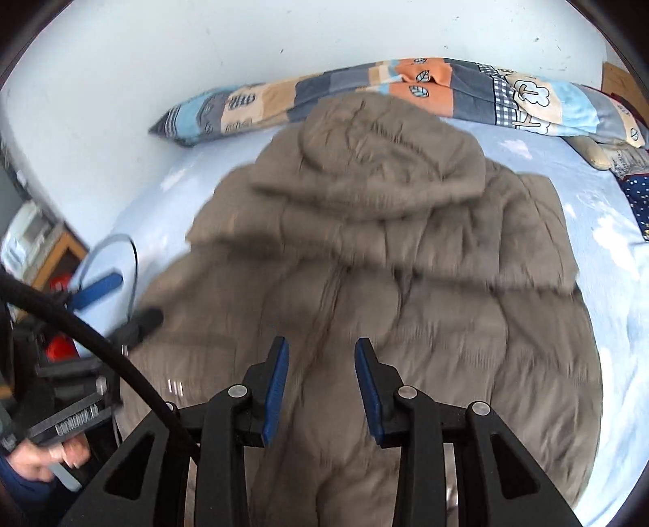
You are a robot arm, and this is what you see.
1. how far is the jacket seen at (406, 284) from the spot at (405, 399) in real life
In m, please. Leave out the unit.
0.153
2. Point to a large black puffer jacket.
No large black puffer jacket visible
